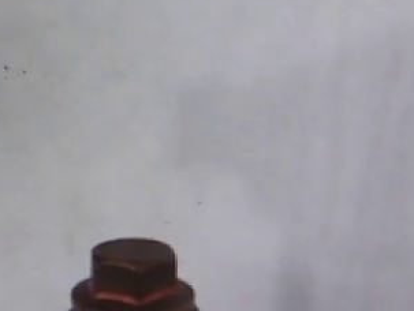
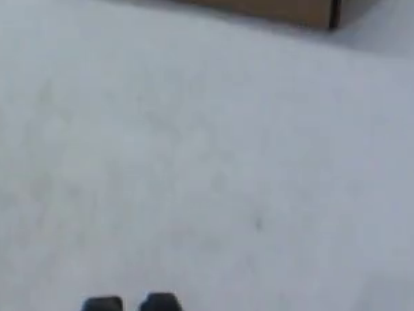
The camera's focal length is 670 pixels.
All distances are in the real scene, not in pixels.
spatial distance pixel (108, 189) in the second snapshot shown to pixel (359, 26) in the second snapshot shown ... 140 mm
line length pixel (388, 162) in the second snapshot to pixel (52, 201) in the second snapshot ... 141 mm
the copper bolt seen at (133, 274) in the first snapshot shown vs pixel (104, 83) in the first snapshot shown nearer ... the copper bolt seen at (133, 274) in the first snapshot shown
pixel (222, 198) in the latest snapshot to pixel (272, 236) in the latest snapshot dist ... 26 mm
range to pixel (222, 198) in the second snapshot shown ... 282 mm
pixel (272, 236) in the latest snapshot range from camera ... 274 mm
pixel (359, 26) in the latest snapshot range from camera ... 323 mm
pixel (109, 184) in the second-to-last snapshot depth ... 205 mm
